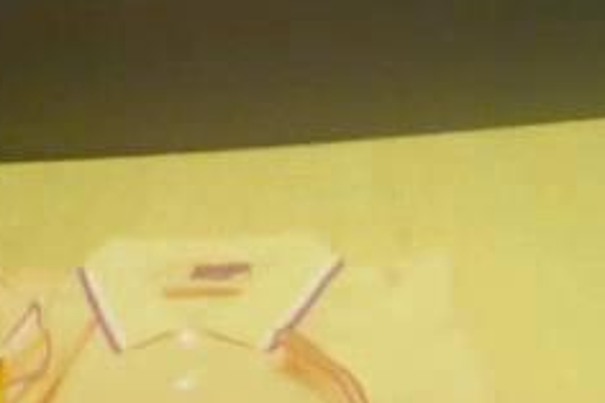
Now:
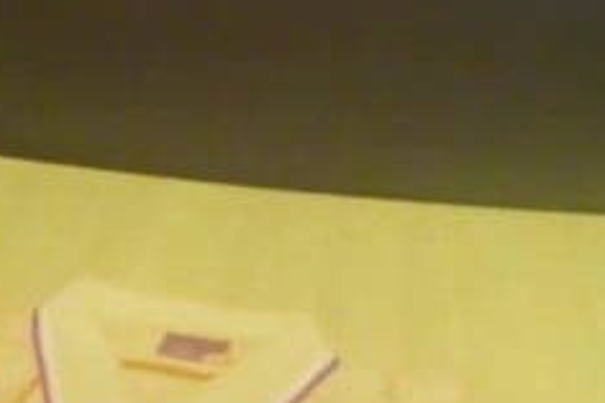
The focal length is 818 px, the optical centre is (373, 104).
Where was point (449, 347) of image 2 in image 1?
[439, 239]
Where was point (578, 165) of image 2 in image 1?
[514, 85]
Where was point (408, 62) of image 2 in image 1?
[353, 17]
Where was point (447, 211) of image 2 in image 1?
[411, 141]
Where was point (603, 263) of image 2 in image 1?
[554, 160]
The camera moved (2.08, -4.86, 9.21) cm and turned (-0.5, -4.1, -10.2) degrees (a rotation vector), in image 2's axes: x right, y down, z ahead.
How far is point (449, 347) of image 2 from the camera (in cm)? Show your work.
Match in image 1: (439, 239)
Lens distortion: too large to triangulate
Estimated depth ~ 44.2 cm
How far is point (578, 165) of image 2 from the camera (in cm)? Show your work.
Match in image 1: (514, 85)
Lens distortion: too large to triangulate
Estimated depth ~ 57.6 cm
